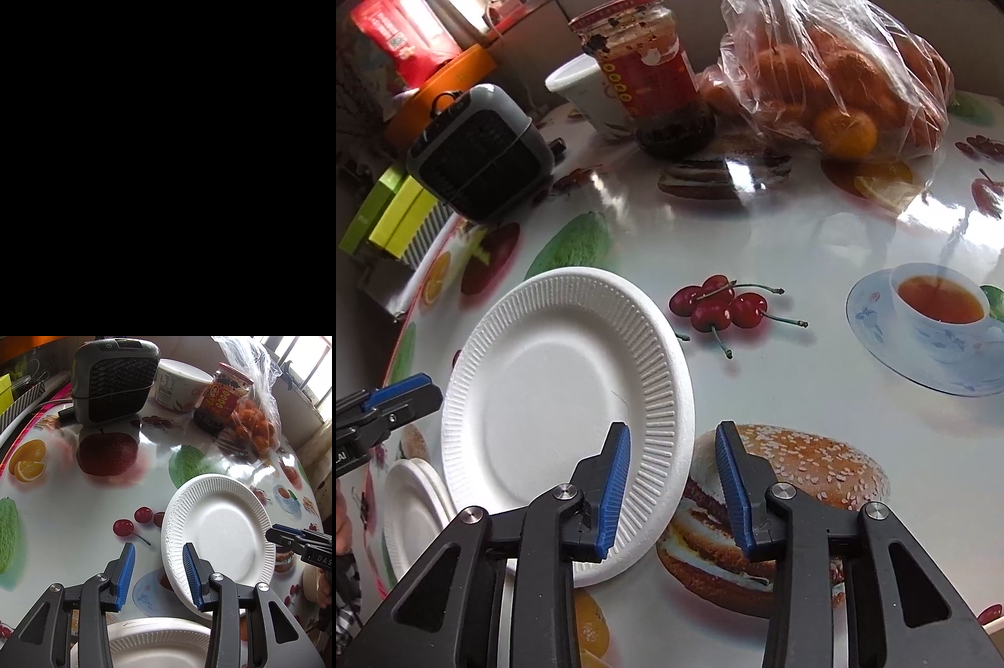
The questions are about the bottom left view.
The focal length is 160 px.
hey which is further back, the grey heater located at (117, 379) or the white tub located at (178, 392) The white tub lies farther out.
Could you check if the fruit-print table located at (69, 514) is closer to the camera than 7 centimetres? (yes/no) No.
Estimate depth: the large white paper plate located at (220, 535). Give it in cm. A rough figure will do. Estimated at 18 centimetres.
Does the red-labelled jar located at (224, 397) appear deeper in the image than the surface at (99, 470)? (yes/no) Yes.
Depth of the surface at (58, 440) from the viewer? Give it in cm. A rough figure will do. Looks like 17 centimetres.
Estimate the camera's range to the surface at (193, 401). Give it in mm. The depth is 250 millimetres.
